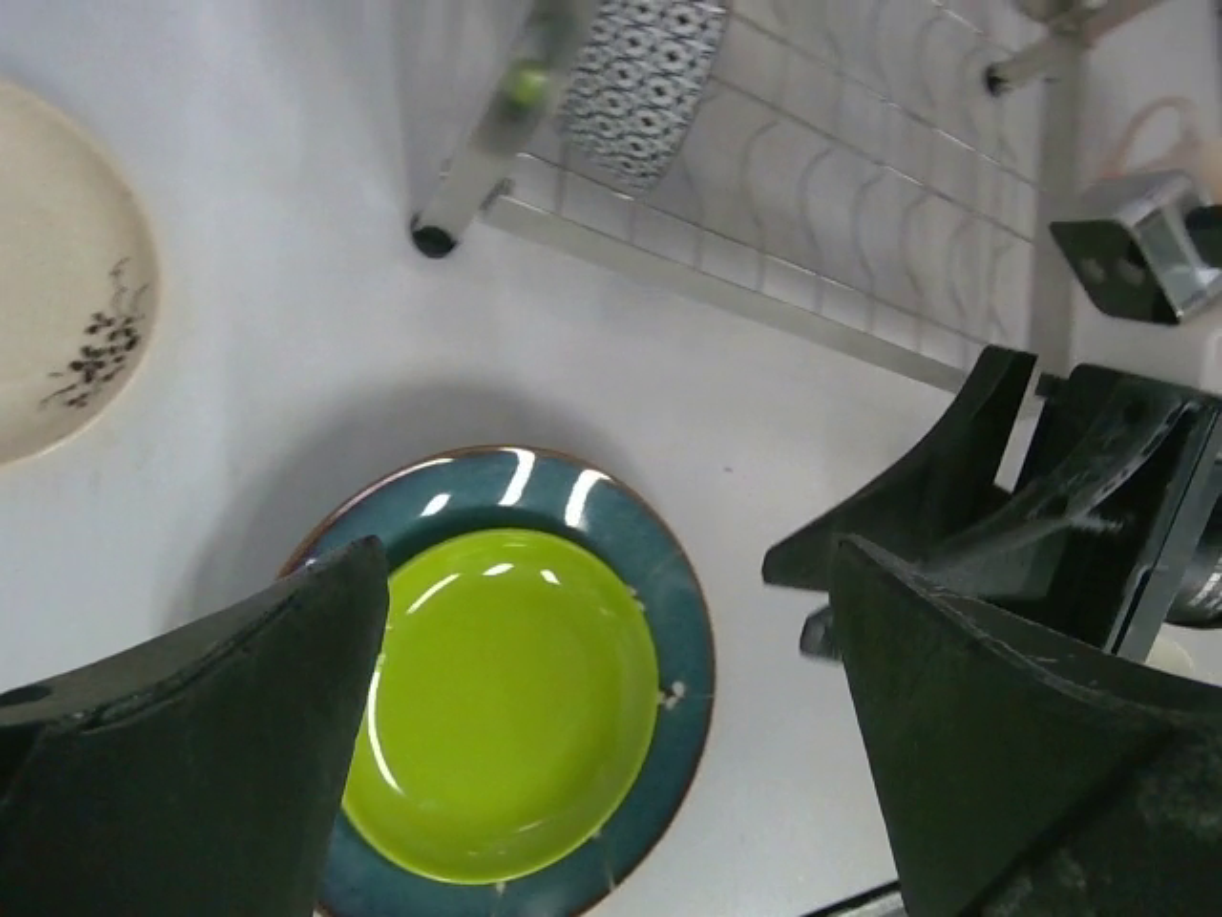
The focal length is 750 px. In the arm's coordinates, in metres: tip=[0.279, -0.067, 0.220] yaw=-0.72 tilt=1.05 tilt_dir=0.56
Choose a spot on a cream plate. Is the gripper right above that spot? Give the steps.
Cream plate: at (79, 256)
Where the gripper would land: (416, 546)
Offset right in the picture ≈ -0.130 m
Offset up in the picture ≈ 0.113 m
Picture right, in the arm's axes = (cos(yaw), sin(yaw)) = (cos(-0.72), sin(-0.72)) = (0.752, -0.659)
Picture up, in the arm's axes = (-sin(yaw), cos(yaw)) = (0.659, 0.752)
Move = offset right × picture right + offset up × picture up = -0.130 × (0.752, -0.659) + 0.113 × (0.659, 0.752) = (-0.023, 0.171) m
Goal = tip + move = (0.279, -0.067) + (-0.023, 0.171) = (0.256, 0.104) m
Length of the move = √((-0.023)² + 0.171²) = 0.173 m
Lined up (within 0.02 m)? 0.173 ≥ 0.02, so no
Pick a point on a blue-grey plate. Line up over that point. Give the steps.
Blue-grey plate: at (478, 488)
Where the gripper would land: (416, 546)
Offset right in the picture ≈ 0.026 m
Offset up in the picture ≈ 0.025 m
Picture right, in the arm's axes = (cos(yaw), sin(yaw)) = (cos(-0.72), sin(-0.72)) = (0.752, -0.659)
Picture up, in the arm's axes = (-sin(yaw), cos(yaw)) = (0.659, 0.752)
Move = offset right × picture right + offset up × picture up = 0.026 × (0.752, -0.659) + 0.025 × (0.659, 0.752) = (0.036, 0.002) m
Goal = tip + move = (0.279, -0.067) + (0.036, 0.002) = (0.315, -0.065) m
Length of the move = √(0.036² + 0.002²) = 0.036 m
Lined up before the move (within 0.02 m)? 0.036 ≥ 0.02, so no
